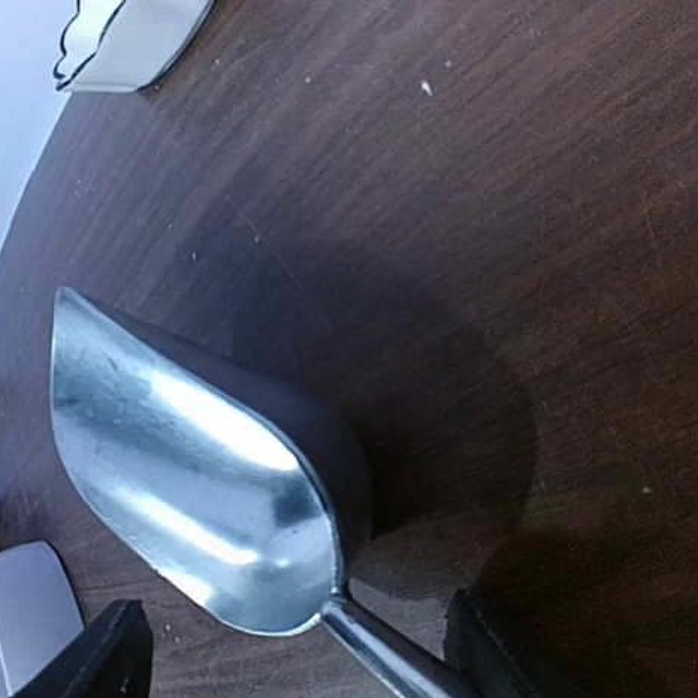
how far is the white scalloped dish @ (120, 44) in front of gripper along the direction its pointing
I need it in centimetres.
17.7 centimetres
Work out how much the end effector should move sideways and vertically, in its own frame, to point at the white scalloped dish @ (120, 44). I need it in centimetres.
8.1 centimetres to the left and 14.1 centimetres up
